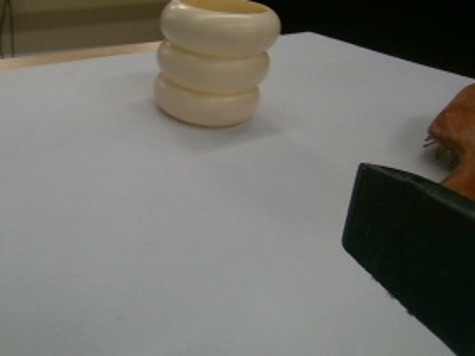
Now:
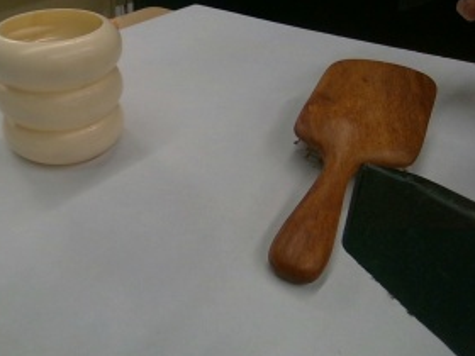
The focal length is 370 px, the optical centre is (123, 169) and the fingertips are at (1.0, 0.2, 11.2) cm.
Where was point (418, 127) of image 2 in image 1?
out of view
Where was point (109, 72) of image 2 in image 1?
[262, 52]
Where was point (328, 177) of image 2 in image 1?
[468, 168]
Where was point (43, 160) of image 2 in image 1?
[186, 117]
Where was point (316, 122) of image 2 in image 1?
[454, 126]
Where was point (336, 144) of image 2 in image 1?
out of view
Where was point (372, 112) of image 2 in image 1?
out of view
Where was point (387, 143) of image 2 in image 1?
out of view
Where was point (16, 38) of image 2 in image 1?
[194, 6]
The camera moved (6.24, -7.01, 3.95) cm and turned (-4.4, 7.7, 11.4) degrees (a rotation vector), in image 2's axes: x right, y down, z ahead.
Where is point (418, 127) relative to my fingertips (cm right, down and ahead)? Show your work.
Same point in image 1: out of view, so can't triangulate
Depth by eye ~ 26.4 cm
Right of the camera ~ 21.3 cm
Down from the camera ~ -3.0 cm
Offset = (right, down, depth) - fingertips = (21.3, -3.0, 26.4) - (1.0, 0.2, 11.2) = (20.3, -3.2, 15.2) cm
Is that point where the fingertips would close? no
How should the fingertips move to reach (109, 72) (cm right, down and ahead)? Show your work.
Same point in image 1: (262, 52)
Lens distortion: small
Corrected for the turn = (262, 52) rotated by (4.4, -7.7, -11.4) degrees = (183, 5)
Parallax in x = 183 - 109 = 74 px
Pixels from centre = 183 - 123 = 60 px
Depth = (focal length * move right - pixels from centre * move ahead) / parallax = (370 * 6.24 - 60 * 3.95) / 74 = (2308.8 - 237) / 74 = 2071.8 / 74 = 28.0 cm
Right of the camera = (x - centre x) * depth / focal length = (109 - 123) * 28.0 / 370 = -1.1 cm
Down from the camera = (y - centre y) * depth / focal length = (72 - 169) * 28.0 / 370 = -7.3 cm
Offset = (right, down, depth) - fingertips = (-1.1, -7.3, 28.0) - (1.0, 0.2, 11.2) = (-2.1, -7.5, 16.8) cm
Is that point where the fingertips would close? no
